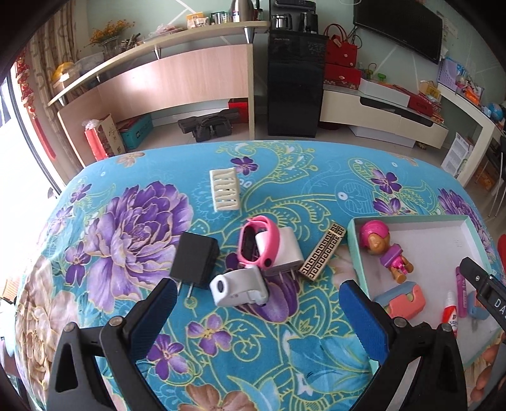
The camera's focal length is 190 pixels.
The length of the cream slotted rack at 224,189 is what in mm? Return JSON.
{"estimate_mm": 49}
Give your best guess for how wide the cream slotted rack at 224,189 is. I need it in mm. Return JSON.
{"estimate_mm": 33}
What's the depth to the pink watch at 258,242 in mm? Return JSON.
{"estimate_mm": 206}
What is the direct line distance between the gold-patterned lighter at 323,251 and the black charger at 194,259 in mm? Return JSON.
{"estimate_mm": 135}
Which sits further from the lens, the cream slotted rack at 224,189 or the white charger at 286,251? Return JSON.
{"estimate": "cream slotted rack"}
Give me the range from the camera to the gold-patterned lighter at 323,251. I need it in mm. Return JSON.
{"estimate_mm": 202}
